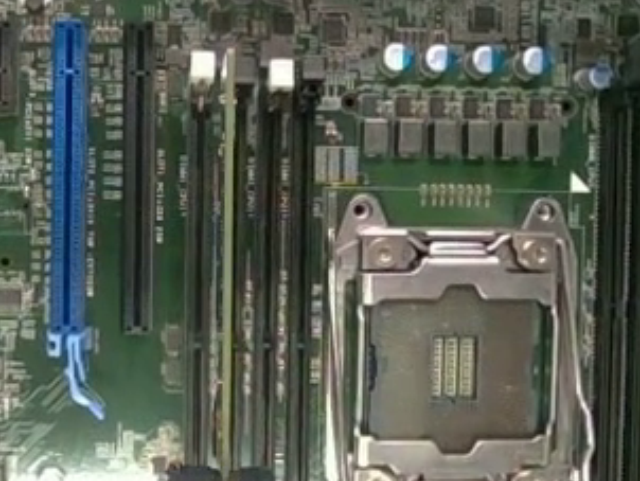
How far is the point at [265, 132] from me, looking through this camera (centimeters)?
Roughly 25.0 cm.
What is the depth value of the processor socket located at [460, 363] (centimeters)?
Roughly 26.2 cm.
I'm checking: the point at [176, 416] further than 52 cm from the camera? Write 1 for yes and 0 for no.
0
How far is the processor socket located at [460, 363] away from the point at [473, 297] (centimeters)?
Roughly 2.0 cm.
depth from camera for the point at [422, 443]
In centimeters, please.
Roughly 25.9 cm.
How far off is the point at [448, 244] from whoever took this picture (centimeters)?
Roughly 25.9 cm.
